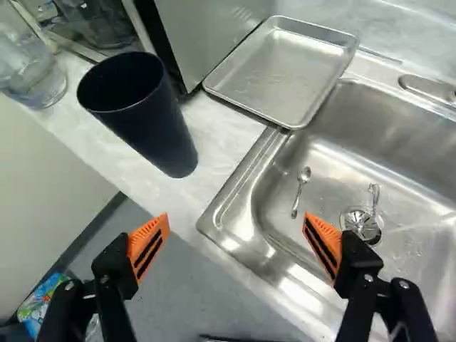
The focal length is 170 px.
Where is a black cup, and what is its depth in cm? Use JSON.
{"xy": [125, 90], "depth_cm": 20.9}
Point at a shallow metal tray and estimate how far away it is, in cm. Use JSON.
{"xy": [279, 75], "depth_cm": 38.7}
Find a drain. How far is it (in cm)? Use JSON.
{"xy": [357, 219], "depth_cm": 46.7}
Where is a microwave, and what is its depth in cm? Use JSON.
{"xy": [192, 33], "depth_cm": 27.8}
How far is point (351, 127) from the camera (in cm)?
45.4
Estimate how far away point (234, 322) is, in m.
0.94
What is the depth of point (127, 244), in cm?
12.3
